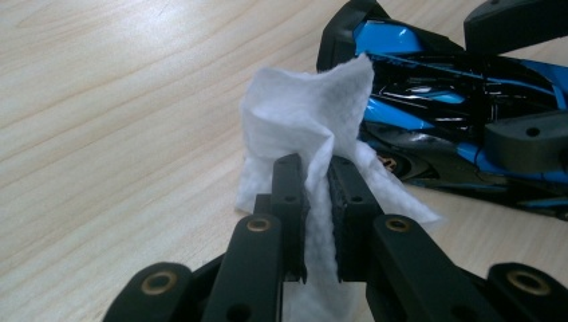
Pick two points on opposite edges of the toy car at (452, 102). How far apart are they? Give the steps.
True size ≈ 5.7 cm
Edges: (425, 185), (471, 49)
Apparent size = sqrt((471 - 425)^2 + (185 - 49)^2) = 144 px
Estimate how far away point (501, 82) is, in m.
0.104
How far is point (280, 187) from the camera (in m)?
0.072
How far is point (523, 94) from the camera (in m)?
0.103
